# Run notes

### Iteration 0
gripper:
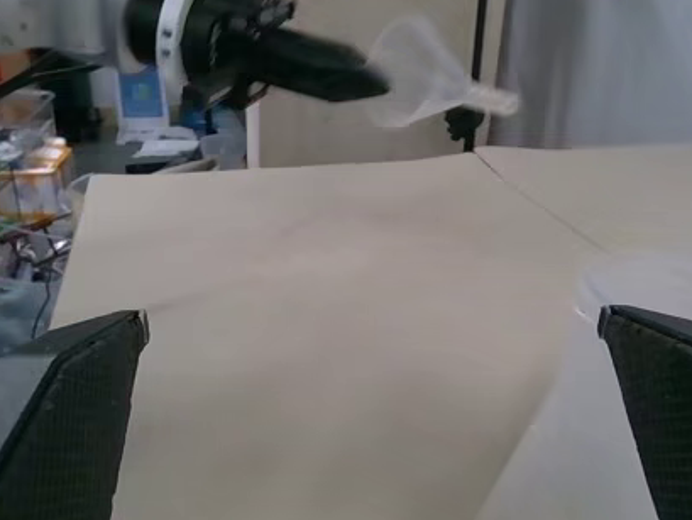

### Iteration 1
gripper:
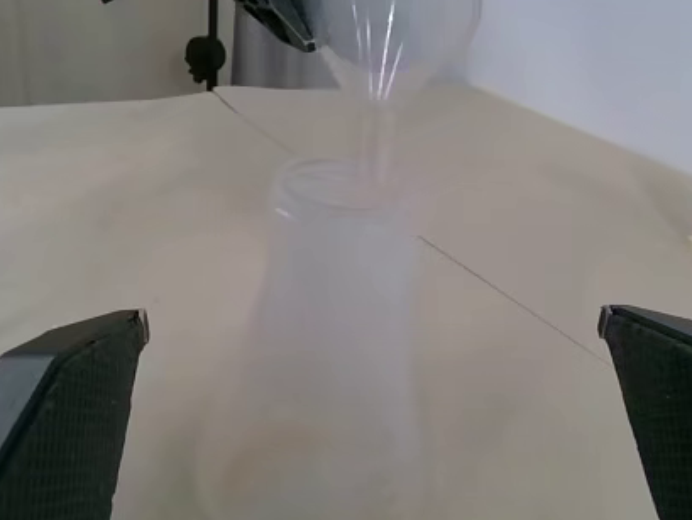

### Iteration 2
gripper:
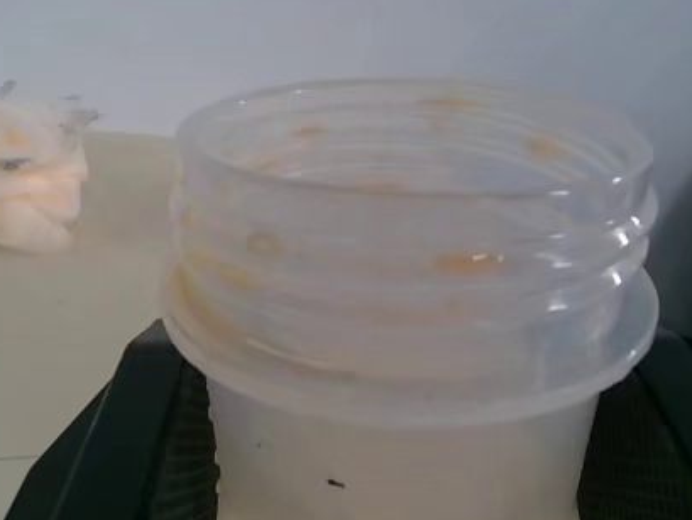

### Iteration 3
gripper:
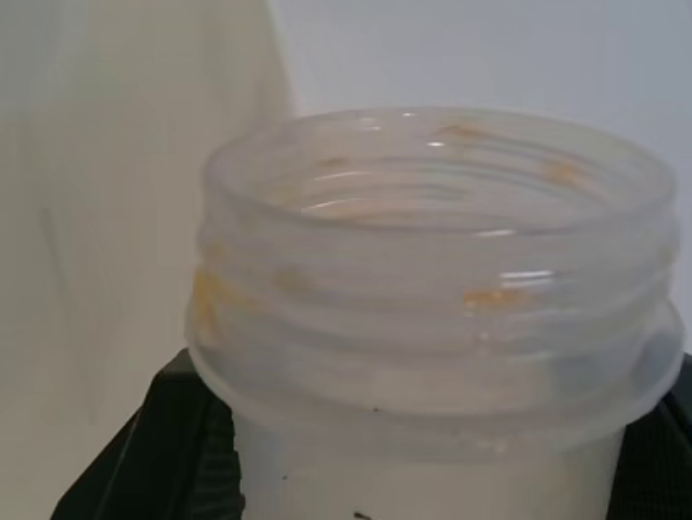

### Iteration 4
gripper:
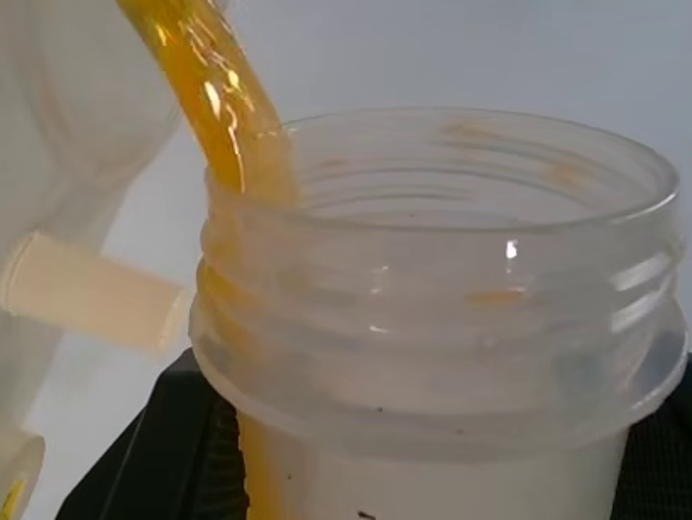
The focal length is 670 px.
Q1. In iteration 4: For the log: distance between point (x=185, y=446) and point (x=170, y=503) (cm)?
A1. 0.7 cm

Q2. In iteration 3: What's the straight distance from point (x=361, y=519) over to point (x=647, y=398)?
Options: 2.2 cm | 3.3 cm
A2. 3.3 cm

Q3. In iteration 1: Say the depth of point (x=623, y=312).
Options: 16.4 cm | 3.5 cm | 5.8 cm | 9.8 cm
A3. 9.8 cm

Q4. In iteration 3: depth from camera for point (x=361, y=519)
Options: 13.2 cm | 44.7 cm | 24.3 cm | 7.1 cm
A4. 7.1 cm

